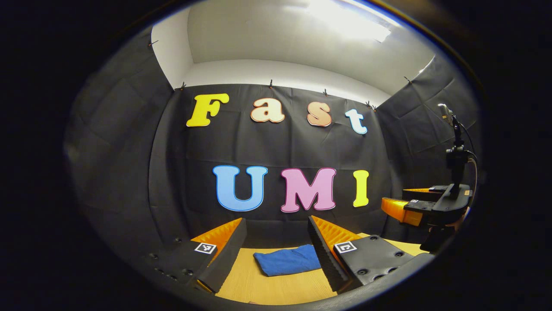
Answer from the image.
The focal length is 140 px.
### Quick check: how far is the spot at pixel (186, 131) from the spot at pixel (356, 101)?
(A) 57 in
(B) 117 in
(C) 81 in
(A)

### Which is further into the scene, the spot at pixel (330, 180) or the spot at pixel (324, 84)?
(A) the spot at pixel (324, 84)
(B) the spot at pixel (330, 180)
(A)

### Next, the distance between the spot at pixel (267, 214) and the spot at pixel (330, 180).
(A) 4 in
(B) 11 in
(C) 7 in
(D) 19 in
(D)

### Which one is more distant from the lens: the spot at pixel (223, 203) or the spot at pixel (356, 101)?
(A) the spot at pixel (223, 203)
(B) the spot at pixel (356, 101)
(B)

